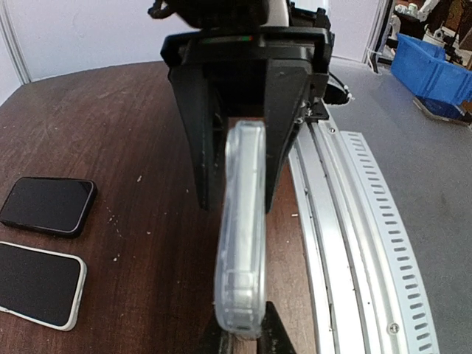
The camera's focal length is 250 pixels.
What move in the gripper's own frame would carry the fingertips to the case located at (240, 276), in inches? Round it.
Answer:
left: 0 inches; up: 2 inches; back: 1 inch
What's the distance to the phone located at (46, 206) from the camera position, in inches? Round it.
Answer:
about 9 inches
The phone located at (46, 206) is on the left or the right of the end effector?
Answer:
left
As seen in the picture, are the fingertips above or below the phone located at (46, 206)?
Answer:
below
